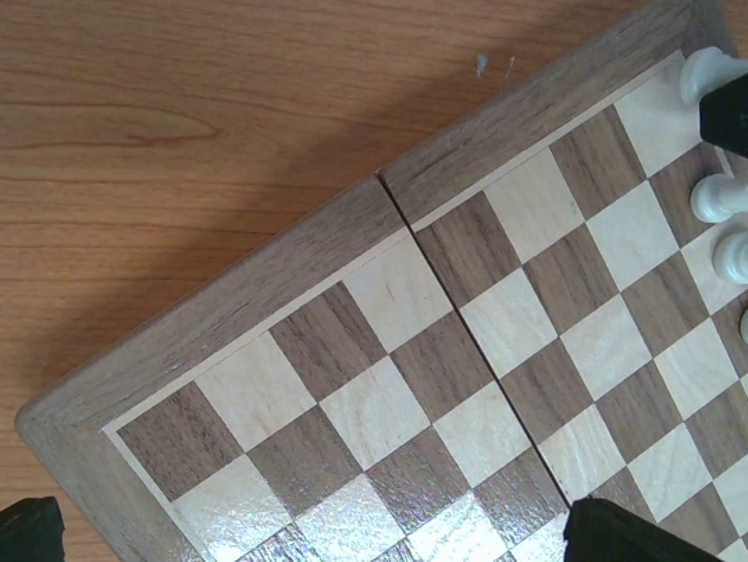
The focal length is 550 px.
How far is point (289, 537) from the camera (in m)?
0.190
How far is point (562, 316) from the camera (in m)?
0.199
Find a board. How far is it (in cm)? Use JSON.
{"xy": [335, 459], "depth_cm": 19.0}
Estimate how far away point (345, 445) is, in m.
0.190
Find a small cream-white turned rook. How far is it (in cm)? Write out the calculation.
Position in the image: (737, 253)
Edge pixels: (736, 234), (736, 283)
Apparent span = 283 − 234 = 49 px
True span ≈ 1.8 cm
Depth = focal length × true span / apparent span = 550 × 1.8 / 49 = 20.2 cm
